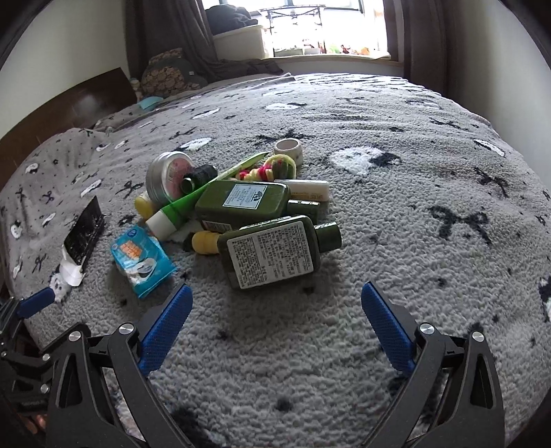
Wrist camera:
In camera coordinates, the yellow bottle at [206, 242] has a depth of 6.8 in.
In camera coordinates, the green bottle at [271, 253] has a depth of 5.3 in.
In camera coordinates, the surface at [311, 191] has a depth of 7.4 in.
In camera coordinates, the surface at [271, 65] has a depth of 47.4 in.
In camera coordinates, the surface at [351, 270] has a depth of 5.6 in.
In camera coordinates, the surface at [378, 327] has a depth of 3.4 in.
